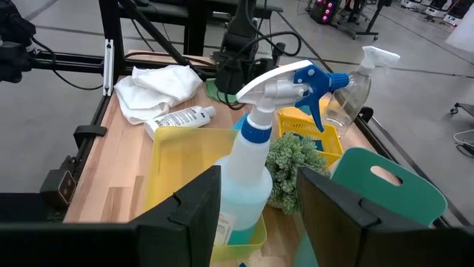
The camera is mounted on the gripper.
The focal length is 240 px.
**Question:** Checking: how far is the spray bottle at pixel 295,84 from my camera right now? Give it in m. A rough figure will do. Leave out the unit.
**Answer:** 0.23

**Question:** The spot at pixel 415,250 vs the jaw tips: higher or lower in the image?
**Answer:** lower

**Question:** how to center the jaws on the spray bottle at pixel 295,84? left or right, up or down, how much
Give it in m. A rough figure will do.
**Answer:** 0.04 right; 0.02 up

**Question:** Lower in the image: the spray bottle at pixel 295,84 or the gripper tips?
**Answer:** the gripper tips

